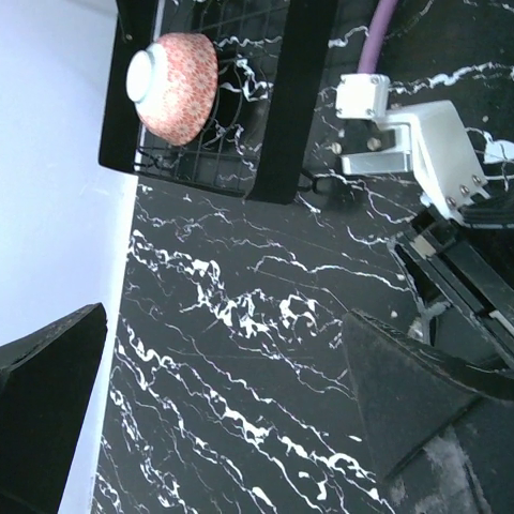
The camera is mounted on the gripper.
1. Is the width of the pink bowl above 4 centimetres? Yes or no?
yes
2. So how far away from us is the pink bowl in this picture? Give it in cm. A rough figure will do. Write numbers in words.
forty centimetres
